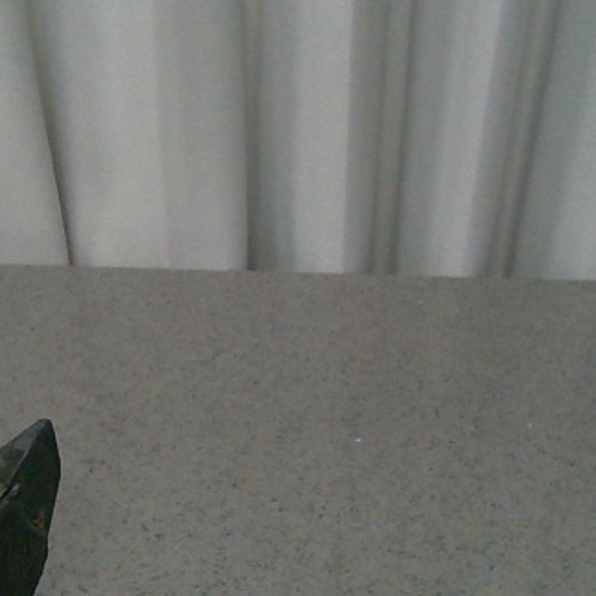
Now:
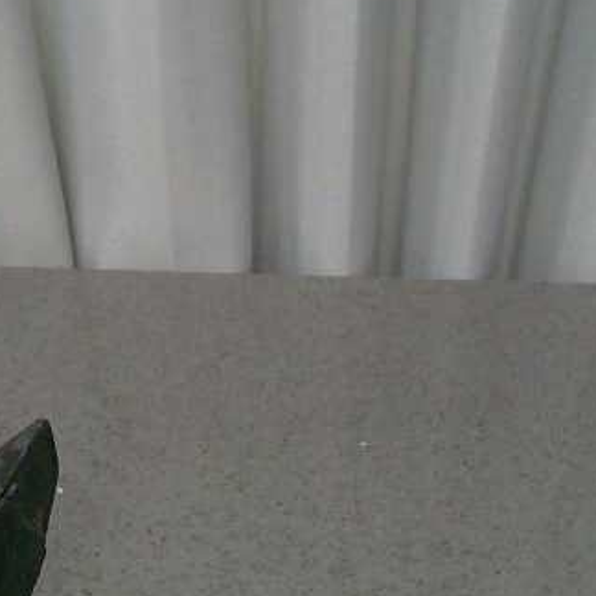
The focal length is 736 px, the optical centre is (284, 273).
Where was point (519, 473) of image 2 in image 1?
[513, 469]
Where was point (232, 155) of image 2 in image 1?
[227, 152]
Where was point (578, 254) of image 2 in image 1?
[573, 251]
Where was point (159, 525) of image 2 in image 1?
[154, 521]
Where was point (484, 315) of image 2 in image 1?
[479, 312]
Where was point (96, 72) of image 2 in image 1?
[91, 70]
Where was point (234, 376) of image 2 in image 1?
[229, 373]
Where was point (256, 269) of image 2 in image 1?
[251, 266]
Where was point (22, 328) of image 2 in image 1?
[18, 326]
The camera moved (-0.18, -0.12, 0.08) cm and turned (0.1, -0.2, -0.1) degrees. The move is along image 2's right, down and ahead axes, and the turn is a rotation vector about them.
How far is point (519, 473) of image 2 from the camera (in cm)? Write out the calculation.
Match in image 1: (513, 469)
Lens distortion: small
Without the rotation = (513, 469) rotated by (-0.1, 0.2, 0.1) degrees = (516, 471)
Parallax in x = 516 - 519 = -3 px, too small to triangulate
Depth by eye ≈ 48.9 cm
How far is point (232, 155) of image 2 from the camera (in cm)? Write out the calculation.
Match in image 1: (227, 152)
Lens distortion: small
Without the rotation = (227, 152) rotated by (-0.1, 0.2, 0.1) degrees = (230, 153)
Parallax in x = 230 - 232 = -2 px, too small to triangulate
Depth by eye ≈ 66.2 cm
